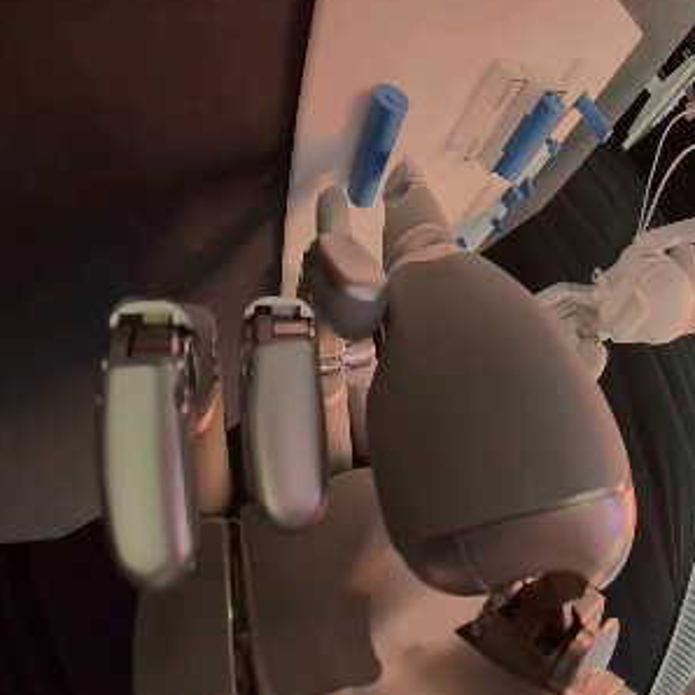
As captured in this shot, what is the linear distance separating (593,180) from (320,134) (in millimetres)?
1999

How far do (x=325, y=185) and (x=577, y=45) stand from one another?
208 millimetres

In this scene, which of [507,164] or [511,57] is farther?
[507,164]

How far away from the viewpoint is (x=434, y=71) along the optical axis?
110 millimetres

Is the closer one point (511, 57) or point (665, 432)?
point (511, 57)

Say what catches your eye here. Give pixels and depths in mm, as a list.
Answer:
- peg (378,143): 111 mm

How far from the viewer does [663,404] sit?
1.05 metres

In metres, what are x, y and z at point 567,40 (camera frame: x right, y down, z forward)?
(0.145, -0.163, 0.131)

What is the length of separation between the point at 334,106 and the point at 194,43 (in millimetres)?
55

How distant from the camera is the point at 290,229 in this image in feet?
0.49

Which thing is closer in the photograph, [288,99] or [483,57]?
[288,99]

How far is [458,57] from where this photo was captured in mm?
109

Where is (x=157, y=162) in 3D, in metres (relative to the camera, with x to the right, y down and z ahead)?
(-0.063, -0.044, 0.085)

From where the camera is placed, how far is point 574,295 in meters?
0.32

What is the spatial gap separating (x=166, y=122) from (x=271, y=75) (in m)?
0.04

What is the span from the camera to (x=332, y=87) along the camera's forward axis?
94mm

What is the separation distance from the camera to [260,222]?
0.450ft

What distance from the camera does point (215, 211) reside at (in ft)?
0.38
